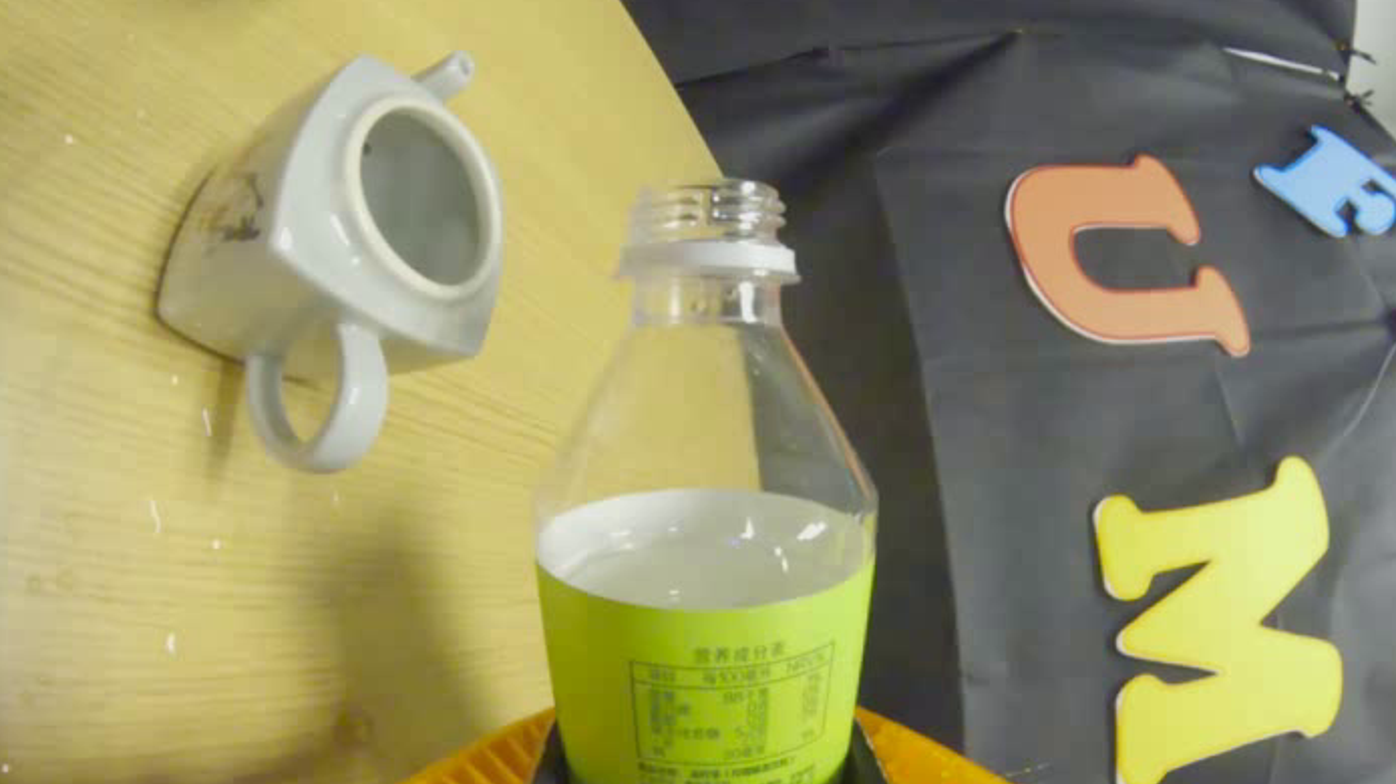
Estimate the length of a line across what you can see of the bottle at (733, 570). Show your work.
Actual span ≈ 5.3 cm
Edge pixels: (538, 570), (871, 570)
Span in the image = 871 - 538 = 333 px
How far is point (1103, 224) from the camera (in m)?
0.602
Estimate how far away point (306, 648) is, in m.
0.140
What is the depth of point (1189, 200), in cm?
55.9
